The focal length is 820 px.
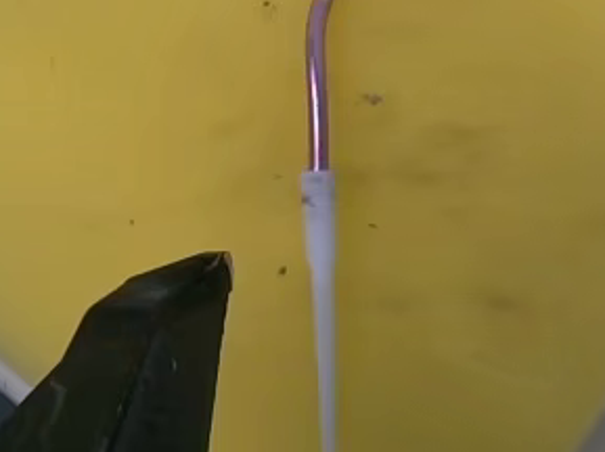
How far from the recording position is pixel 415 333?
131 millimetres

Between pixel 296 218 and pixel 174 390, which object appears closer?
pixel 174 390

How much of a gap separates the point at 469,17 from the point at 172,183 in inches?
2.19

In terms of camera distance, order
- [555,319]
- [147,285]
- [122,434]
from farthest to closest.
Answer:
[555,319] → [147,285] → [122,434]

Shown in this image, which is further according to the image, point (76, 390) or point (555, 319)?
point (555, 319)

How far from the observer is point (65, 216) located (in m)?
0.14

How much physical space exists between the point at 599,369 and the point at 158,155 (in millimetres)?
79

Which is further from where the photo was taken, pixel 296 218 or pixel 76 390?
pixel 296 218

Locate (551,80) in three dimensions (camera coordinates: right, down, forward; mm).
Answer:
(41, -24, 130)

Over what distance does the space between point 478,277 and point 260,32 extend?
5.3 centimetres

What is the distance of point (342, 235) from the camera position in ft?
0.43

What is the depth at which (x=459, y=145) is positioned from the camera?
0.13 meters

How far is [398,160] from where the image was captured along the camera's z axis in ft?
0.43

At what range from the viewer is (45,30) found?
0.14m

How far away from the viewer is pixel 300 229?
0.13m

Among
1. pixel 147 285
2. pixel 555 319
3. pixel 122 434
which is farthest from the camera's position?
pixel 555 319

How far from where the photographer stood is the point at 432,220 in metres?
0.13

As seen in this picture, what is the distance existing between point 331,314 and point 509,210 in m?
0.03

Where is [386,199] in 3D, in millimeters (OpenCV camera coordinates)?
(14, -4, 131)

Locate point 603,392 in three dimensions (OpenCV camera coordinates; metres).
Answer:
(0.049, 0.027, 0.128)

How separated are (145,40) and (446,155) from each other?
5.3 centimetres

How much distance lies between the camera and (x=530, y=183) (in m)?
0.13

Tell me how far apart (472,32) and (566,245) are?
38 millimetres
